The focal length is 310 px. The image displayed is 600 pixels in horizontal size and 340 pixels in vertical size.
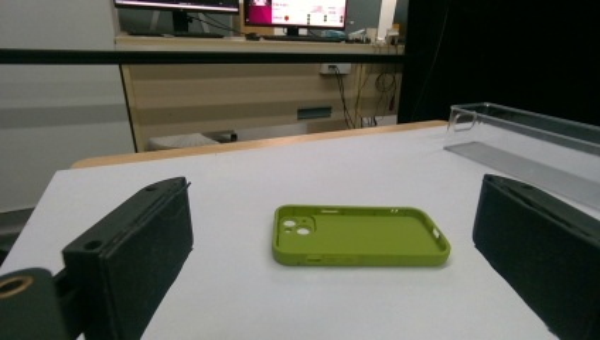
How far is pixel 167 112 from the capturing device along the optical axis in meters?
1.397

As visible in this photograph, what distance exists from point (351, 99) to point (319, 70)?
11.15 inches

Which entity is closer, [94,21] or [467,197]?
[467,197]

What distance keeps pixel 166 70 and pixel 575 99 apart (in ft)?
5.081

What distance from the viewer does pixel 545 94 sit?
3.633 ft

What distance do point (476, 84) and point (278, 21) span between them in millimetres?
1120

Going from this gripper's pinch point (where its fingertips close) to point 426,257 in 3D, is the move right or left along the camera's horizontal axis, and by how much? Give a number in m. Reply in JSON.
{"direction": "right", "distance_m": 0.095}

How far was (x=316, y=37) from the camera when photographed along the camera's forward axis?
1.846 m

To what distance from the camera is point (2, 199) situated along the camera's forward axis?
4.015 feet

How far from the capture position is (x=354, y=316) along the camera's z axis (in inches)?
8.20

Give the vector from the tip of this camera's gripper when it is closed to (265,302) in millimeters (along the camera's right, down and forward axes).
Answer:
(-35, 86, 102)

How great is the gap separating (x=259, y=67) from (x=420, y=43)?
789mm

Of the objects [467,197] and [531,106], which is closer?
[467,197]

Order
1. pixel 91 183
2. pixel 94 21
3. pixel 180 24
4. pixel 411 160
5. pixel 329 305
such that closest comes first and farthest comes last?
pixel 329 305, pixel 91 183, pixel 411 160, pixel 94 21, pixel 180 24

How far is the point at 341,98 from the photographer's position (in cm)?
175.3

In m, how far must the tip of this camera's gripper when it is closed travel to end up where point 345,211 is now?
0.210

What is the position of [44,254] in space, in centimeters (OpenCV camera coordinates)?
(-21.1, 6.9, 25.1)

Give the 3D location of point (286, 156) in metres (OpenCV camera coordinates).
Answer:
(-0.022, -0.020, 0.471)

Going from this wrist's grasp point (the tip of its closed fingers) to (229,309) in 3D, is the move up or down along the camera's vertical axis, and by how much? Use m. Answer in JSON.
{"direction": "down", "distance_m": 0.088}

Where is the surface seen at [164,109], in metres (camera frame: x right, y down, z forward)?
(-0.616, -0.272, 1.387)

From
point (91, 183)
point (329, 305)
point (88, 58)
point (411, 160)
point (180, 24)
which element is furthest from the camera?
point (180, 24)

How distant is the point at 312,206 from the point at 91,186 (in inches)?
10.28

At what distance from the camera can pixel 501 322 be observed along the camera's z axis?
8.21 inches

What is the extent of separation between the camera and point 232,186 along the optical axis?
1.227 feet

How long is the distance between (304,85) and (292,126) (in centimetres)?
23.0

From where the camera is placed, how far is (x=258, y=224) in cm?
30.3

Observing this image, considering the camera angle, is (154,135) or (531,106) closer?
(531,106)
